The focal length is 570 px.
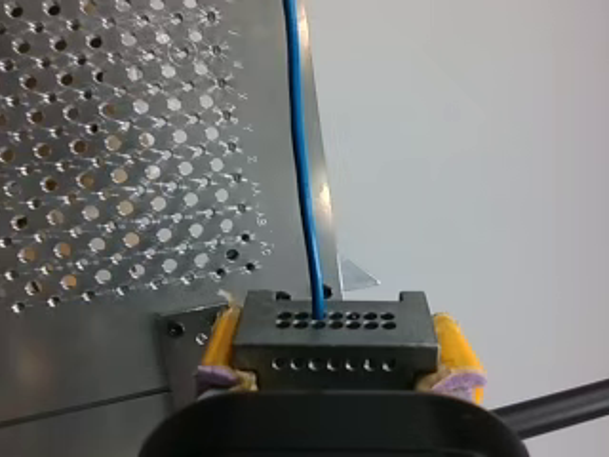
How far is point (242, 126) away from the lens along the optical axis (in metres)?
0.375

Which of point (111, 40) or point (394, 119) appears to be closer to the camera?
point (111, 40)

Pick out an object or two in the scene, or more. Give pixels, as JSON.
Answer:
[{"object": "connector", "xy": [333, 337]}]

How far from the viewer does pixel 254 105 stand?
37.5cm

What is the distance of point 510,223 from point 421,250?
8.4cm

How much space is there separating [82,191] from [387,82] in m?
0.231

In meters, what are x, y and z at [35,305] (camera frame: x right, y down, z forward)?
(-0.163, 0.047, 0.354)

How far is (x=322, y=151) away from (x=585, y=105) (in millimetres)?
251

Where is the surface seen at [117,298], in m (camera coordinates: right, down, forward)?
(-0.117, 0.044, 0.365)

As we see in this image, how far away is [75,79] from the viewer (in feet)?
1.152

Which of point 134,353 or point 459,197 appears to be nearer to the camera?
point 134,353

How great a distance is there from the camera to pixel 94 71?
35.3 cm

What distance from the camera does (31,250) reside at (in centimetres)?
35.4

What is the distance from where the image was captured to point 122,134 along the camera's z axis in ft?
1.178

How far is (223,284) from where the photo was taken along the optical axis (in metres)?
0.379

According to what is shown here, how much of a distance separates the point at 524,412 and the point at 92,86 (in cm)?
41.4

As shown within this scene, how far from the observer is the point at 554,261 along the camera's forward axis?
18.89 inches

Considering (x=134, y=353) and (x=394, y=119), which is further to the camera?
(x=394, y=119)
